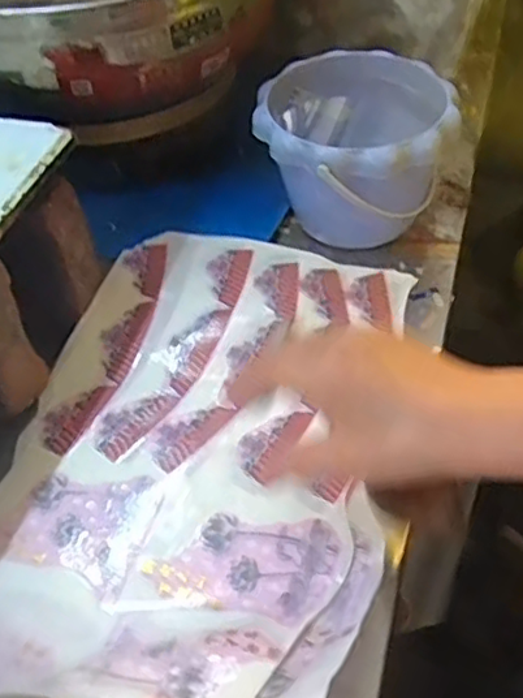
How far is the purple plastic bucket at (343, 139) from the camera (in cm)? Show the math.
Endpoints: (251, 125), (458, 125)
Real size: about 17.4 cm
Size in pixels = 458 - 251 = 207 px
Focal length: about 750 px
Distance = focal length * real size / size in pixels = 750 * 17.4 / 207 = 63.0 cm
